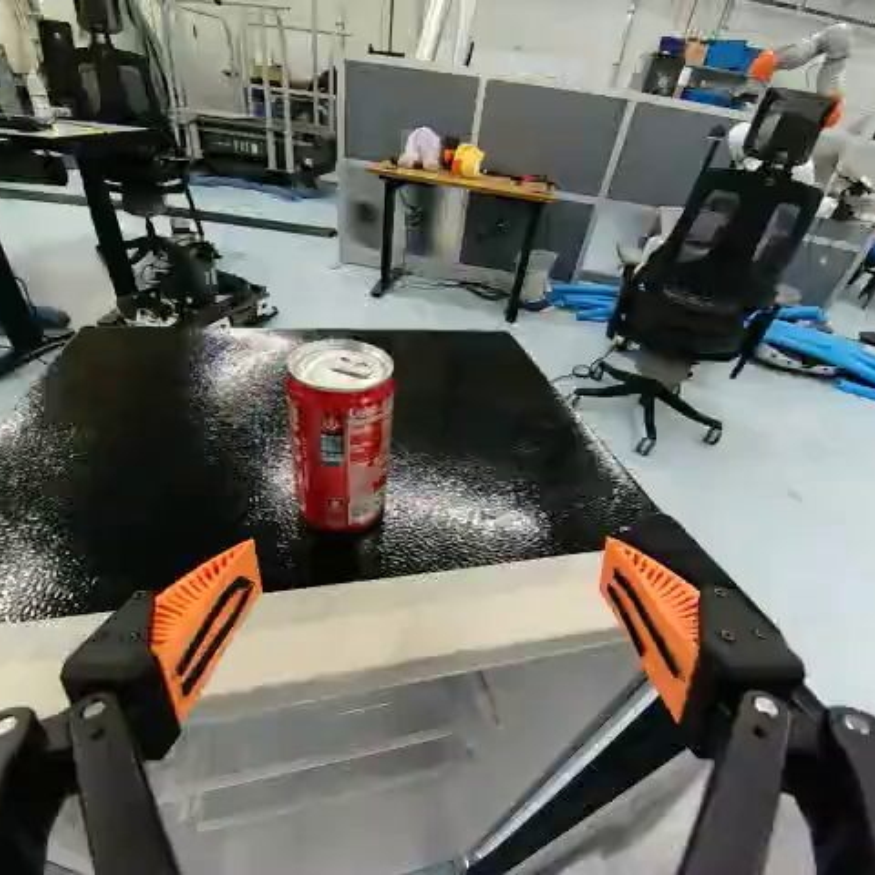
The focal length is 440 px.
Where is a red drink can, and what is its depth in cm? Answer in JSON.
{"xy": [338, 378], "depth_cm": 22.0}
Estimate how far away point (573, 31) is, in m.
5.253
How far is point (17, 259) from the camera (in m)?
2.614
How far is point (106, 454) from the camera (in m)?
0.310
